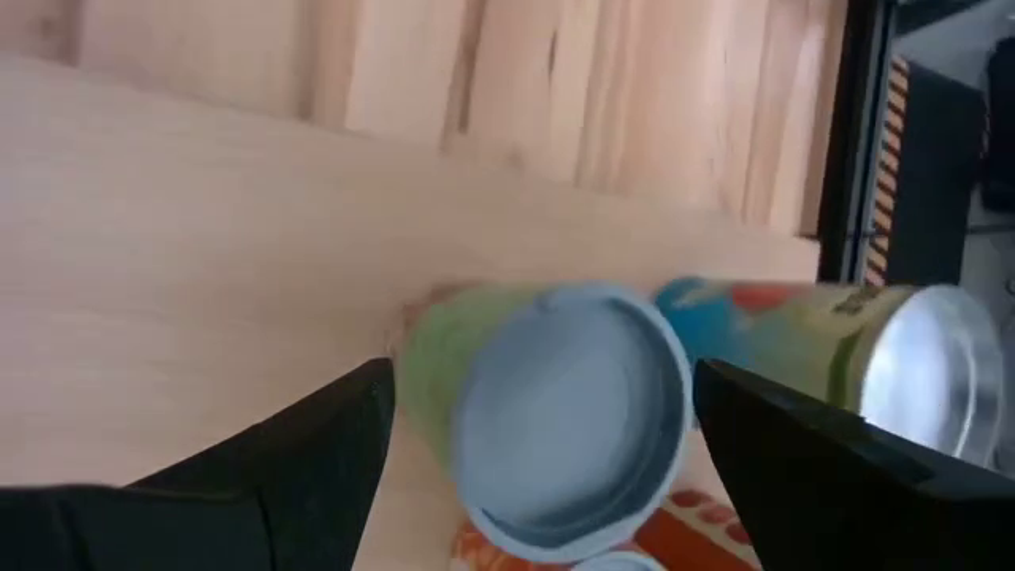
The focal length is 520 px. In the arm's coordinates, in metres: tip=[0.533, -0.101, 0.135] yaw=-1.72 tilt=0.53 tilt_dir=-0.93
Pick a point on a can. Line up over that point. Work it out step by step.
Can: at (882, 349)
Going straight down, the gripper lands at: (535, 370)
Offset right in the picture ~ 0.099 m
Offset up in the picture ~ 0.002 m
Picture right, in the arm's axes = (cos(yaw), sin(yaw)) = (cos(-1.72), sin(-1.72)) = (-0.149, -0.989)
Picture up, in the arm's axes = (-sin(yaw), cos(yaw)) = (0.989, -0.149)
Move = offset right * picture right + offset up * picture up = 0.099 * (-0.149, -0.989) + 0.002 * (0.989, -0.149) = (-0.013, -0.098) m
Target = tip + move = (0.533, -0.101) + (-0.013, -0.098) = (0.520, -0.199) m
Distance to move = sqrt((-0.013)**2 + (-0.098)**2) = 0.099 m
Lined up to begin with (within 0.02 m)? 0.099 >= 0.02, so no
